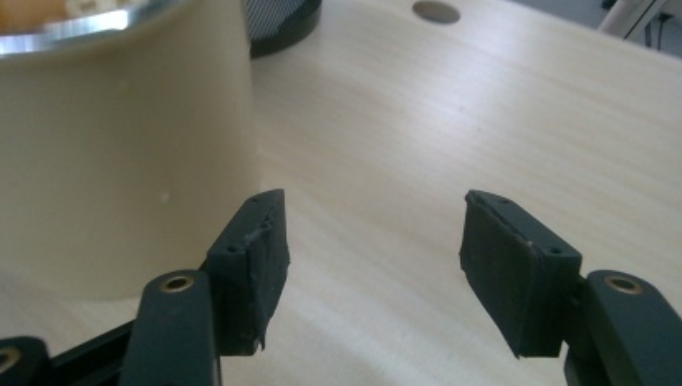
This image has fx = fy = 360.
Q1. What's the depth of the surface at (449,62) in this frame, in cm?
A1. 30.4 centimetres

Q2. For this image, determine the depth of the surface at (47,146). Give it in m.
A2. 0.092 metres

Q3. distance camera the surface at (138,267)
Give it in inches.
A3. 5.9 inches

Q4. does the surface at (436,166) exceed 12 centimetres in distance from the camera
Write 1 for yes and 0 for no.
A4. 1

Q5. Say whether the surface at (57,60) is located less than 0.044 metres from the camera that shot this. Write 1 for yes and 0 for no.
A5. 0

